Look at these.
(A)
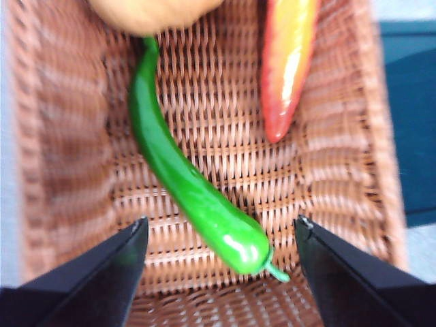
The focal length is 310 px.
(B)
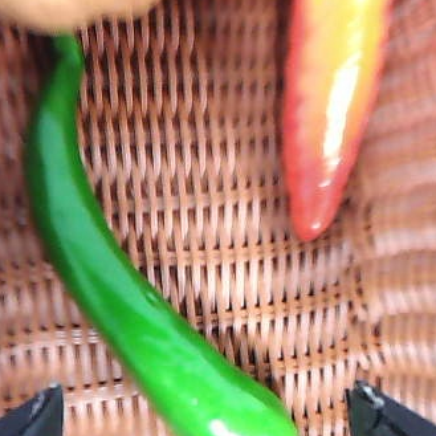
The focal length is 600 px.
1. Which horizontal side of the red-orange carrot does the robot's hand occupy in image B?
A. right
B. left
B
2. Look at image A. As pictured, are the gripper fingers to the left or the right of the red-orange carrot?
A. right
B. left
B
